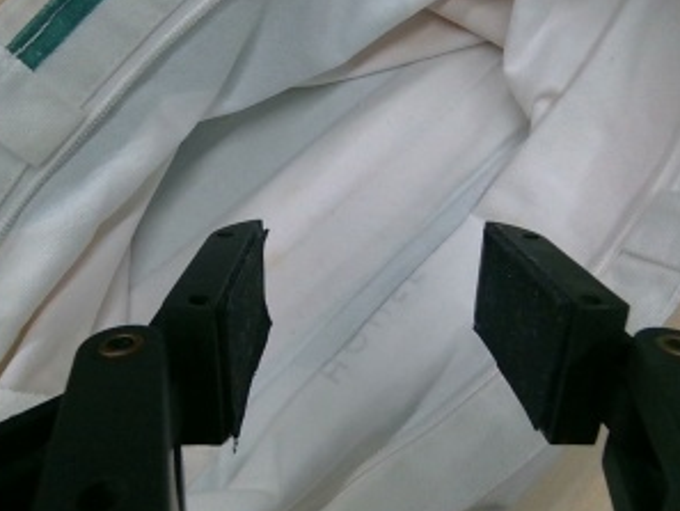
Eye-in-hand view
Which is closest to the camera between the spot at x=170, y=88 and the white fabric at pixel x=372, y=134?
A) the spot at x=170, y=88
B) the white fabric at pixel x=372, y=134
A
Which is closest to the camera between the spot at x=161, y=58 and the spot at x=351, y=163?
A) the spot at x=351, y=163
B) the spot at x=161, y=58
B
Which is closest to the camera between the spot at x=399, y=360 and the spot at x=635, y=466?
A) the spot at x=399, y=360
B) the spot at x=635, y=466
B
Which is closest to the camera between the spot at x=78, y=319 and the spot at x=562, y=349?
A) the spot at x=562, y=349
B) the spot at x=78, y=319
A
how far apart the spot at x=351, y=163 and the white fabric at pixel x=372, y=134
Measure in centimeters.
1.8 centimeters
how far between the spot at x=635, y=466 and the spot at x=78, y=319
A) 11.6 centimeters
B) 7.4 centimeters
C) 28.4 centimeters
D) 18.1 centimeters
D
